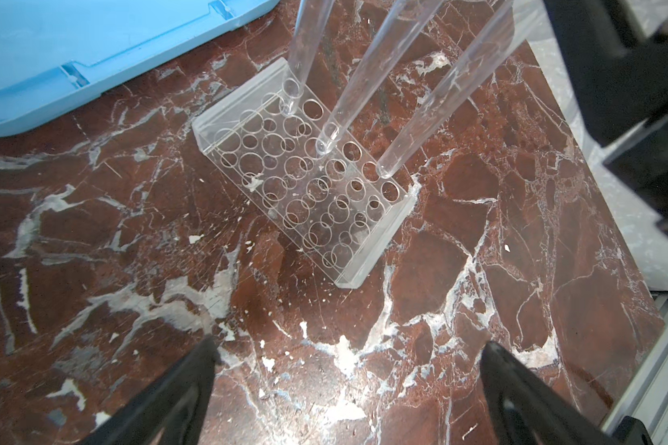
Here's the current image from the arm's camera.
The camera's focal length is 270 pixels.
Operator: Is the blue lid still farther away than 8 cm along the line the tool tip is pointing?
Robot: Yes.
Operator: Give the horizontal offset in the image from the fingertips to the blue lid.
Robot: 17.1 cm left.
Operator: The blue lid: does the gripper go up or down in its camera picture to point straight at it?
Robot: Up.
